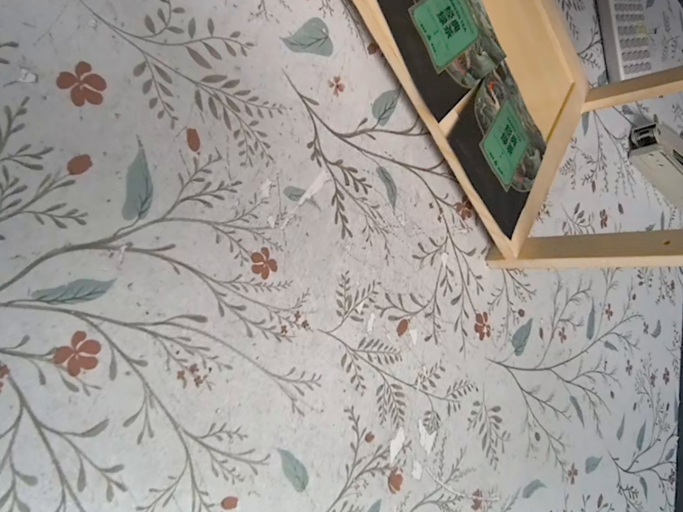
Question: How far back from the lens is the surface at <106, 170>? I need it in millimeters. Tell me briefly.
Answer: Depth: 226 mm.

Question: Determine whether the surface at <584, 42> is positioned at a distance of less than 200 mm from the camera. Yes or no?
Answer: No

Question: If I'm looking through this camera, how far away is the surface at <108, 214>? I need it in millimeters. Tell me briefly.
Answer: 227 mm from the camera.

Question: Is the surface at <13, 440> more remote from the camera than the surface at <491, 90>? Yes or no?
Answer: No

